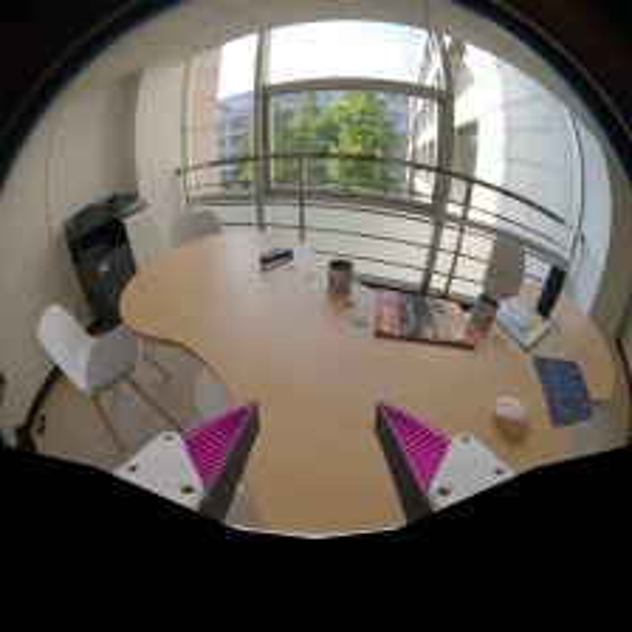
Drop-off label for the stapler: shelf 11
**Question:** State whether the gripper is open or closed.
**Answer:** Open

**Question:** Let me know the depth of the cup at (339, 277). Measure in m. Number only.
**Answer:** 0.69

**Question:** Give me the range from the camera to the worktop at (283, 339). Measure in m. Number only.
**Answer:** 0.57

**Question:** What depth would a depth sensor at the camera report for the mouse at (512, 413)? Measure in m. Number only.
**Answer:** 0.34

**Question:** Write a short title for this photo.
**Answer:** Curved office table by a window

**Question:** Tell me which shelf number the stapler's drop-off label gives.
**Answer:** The label gives shelf 11 for the stapler.

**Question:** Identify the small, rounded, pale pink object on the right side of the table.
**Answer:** It is a computer mouse.

